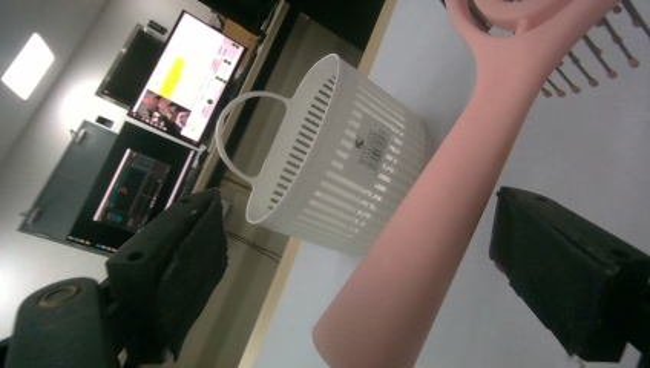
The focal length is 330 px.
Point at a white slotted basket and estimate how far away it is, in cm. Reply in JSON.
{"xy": [333, 181], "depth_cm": 23.5}
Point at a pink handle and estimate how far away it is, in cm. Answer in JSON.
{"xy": [373, 325], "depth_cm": 8.1}
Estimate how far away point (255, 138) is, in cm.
149.0
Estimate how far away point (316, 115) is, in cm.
34.1
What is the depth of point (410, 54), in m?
0.379
